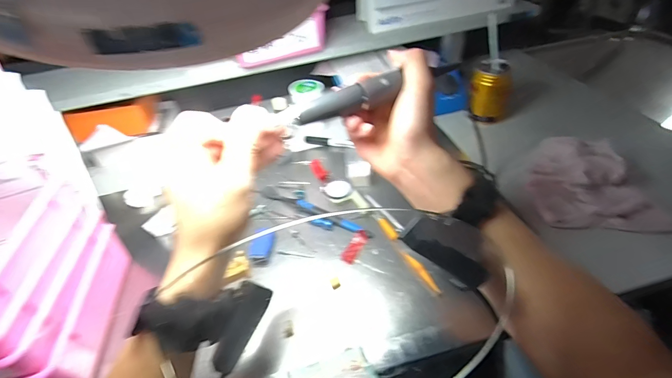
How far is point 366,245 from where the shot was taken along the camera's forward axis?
39.4 centimetres

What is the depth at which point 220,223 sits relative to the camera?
22.6cm

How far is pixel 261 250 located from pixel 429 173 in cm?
22.9

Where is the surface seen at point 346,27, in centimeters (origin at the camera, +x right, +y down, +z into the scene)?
(1.8, -29.2, 58.3)

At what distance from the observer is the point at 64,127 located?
33.8 cm

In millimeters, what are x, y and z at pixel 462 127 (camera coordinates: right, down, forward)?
(209, -102, 530)

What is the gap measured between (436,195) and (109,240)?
1.197 ft

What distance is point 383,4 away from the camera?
53.2 cm

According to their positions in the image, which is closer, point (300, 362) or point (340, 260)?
point (300, 362)

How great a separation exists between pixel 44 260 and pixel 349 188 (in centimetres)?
33.8

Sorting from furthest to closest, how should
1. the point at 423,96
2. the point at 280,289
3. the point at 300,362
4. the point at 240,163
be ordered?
the point at 280,289, the point at 300,362, the point at 423,96, the point at 240,163

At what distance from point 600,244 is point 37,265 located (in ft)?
2.14

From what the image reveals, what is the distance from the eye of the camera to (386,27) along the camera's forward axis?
561mm

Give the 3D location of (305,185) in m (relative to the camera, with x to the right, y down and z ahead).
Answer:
(-0.047, -0.006, 0.489)

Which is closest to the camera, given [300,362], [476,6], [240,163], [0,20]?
[0,20]

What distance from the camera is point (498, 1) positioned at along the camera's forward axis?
1.848ft

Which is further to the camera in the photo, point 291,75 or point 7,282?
point 291,75

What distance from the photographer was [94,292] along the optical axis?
332 millimetres

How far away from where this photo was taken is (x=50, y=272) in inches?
11.45

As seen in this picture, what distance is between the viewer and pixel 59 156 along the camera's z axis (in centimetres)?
33.6

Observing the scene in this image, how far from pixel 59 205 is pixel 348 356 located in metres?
0.32

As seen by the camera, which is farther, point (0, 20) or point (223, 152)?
point (223, 152)

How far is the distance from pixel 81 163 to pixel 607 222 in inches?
24.06
